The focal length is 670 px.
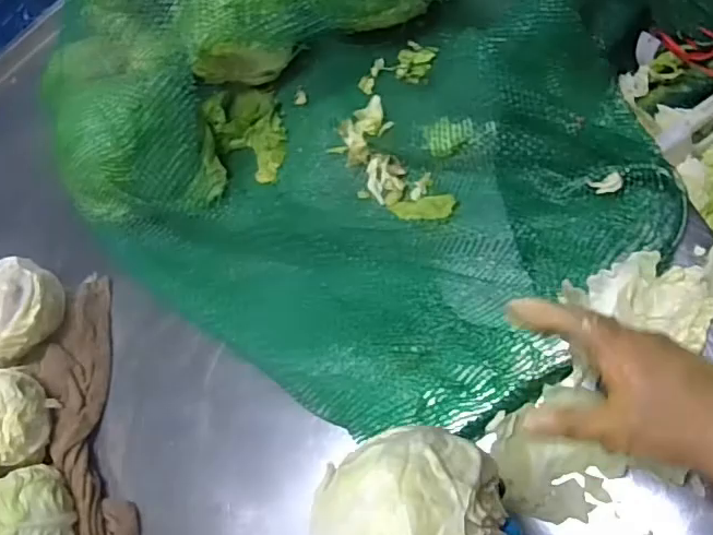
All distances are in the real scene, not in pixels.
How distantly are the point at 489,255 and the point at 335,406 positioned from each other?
0.19 meters

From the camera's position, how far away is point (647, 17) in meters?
1.10

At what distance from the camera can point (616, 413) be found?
357 millimetres

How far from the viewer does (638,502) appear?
1.564 feet

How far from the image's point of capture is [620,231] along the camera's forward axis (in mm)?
548

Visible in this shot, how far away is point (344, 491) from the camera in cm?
34.7

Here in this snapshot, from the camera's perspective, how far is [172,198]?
0.67 metres

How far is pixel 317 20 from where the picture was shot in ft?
2.13

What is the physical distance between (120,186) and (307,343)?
26.7 cm

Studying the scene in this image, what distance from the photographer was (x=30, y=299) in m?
0.70

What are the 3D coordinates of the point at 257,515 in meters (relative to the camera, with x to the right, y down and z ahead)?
(-0.092, 0.229, 0.588)

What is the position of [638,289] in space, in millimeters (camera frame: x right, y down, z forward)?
(230, 16, 513)

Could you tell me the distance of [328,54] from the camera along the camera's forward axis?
757 mm

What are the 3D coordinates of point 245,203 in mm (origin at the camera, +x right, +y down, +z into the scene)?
(-109, -63, 652)
